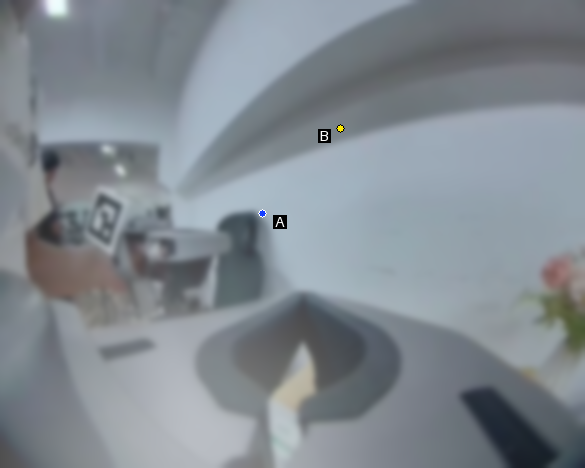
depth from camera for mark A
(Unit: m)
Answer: 0.733 metres
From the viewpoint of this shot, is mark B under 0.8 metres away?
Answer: yes
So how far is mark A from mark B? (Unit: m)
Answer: 0.475 metres
